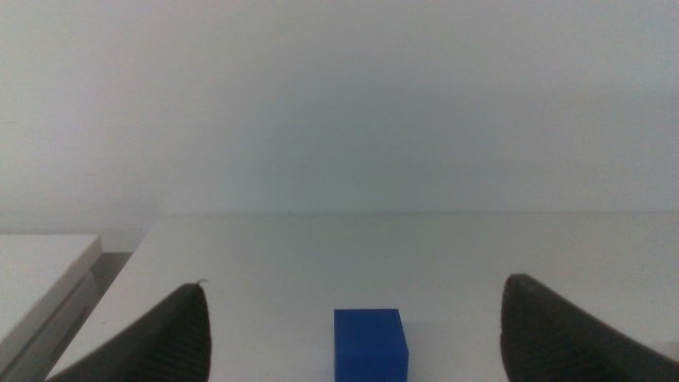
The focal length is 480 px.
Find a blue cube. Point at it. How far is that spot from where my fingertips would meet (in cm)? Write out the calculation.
Where the fingertips would meet: pixel (359, 308), depth ~ 11.9 cm
Blue cube: pixel (371, 348), depth ~ 32.9 cm
Forward = object depth - fingertip depth = 32.9 - 11.9 = 21.0 cm
Right of the fingertips ~ 1.5 cm
Down from the fingertips ~ 7.8 cm
Distance = sqrt(forward**2 + right**2 + down**2) = sqrt(21.0**2 + 1.5**2 + 7.8**2) = 22.5 cm
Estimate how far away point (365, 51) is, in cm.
56.9
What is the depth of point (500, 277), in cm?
50.7
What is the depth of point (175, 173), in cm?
62.6
